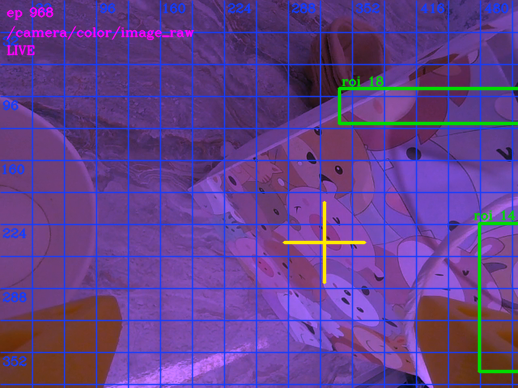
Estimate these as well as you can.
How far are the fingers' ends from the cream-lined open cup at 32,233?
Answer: 0.165 meters
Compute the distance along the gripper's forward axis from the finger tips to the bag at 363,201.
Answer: 0.074 meters
